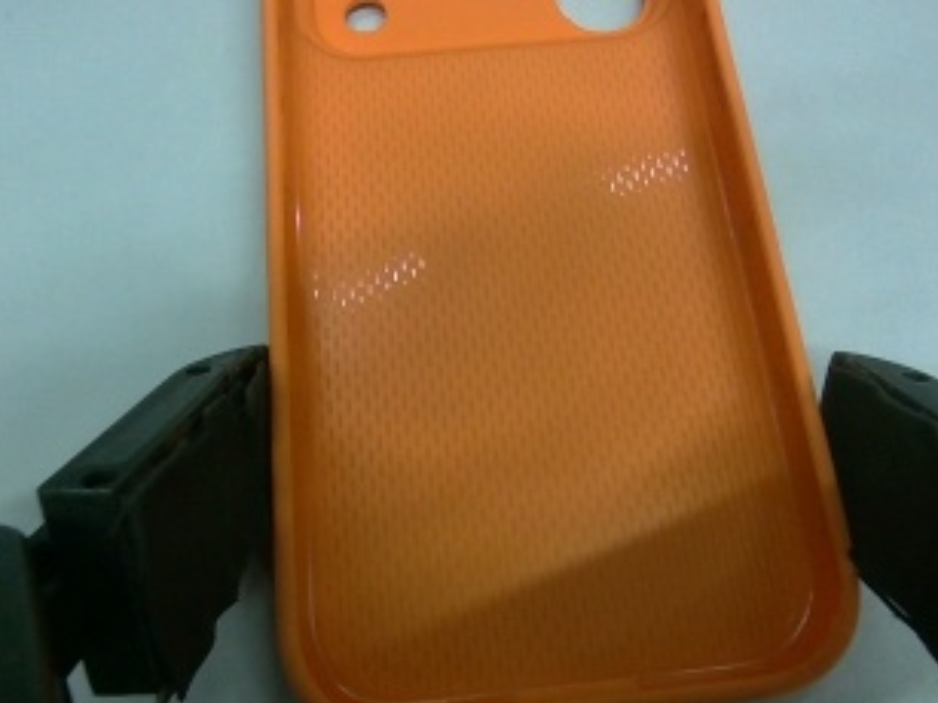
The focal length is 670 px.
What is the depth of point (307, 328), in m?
0.09
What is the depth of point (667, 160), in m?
0.10
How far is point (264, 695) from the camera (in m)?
0.08
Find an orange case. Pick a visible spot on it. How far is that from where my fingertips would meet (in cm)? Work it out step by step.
Where the fingertips would meet: pixel (539, 411), depth ≈ 11.4 cm
Orange case: pixel (560, 536), depth ≈ 8.7 cm
Forward = object depth − fingertip depth = 8.7 − 11.4 = -2.7 cm
Right of the fingertips ≈ 0.1 cm
Down from the fingertips ≈ 1.5 cm
Straight-line distance = √(forward² + right² + down²) = √((-2.7)² + 0.1² + 1.5²) = 3.1 cm
